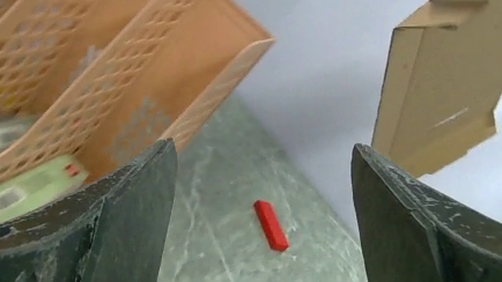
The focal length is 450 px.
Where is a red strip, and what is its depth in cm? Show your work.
Pixel: (264, 209)
Edge pixels: (259, 200), (282, 250)
Span in pixels = √((282 - 259)² + (250 - 200)²) = 55 px
Actual span ≈ 8.9 cm
Distance = focal length · actual span / span in pixels = 450 · 8.9 / 55 = 72.8 cm
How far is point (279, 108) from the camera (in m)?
1.05
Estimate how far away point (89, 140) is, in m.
0.47
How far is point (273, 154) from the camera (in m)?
0.94
